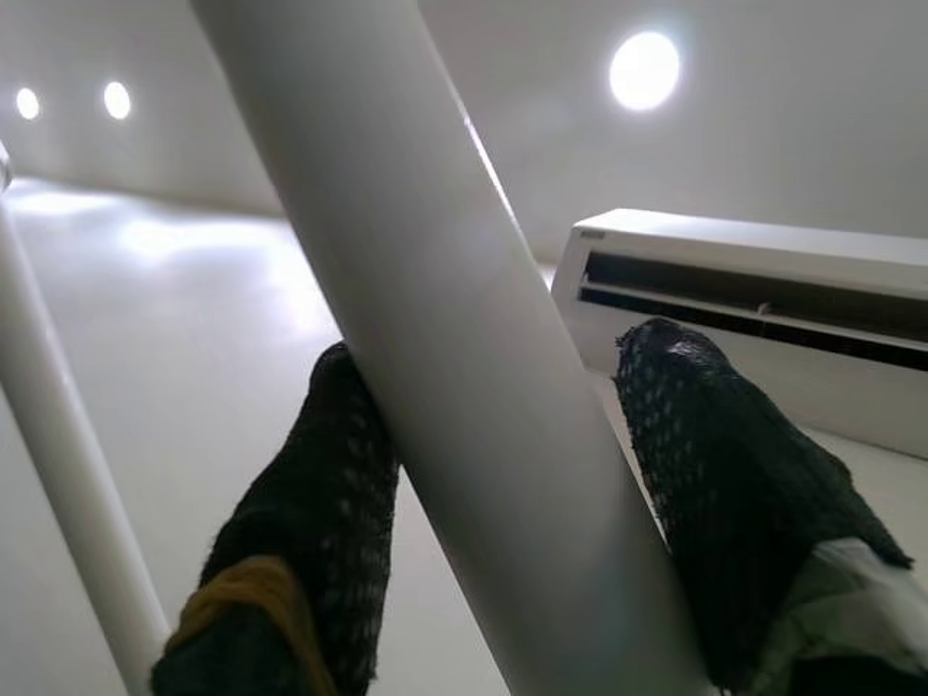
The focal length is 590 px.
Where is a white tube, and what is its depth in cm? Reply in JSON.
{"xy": [355, 119], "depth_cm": 6.8}
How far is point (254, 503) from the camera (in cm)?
6.4
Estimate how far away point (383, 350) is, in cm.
7.3
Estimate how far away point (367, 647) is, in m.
0.06
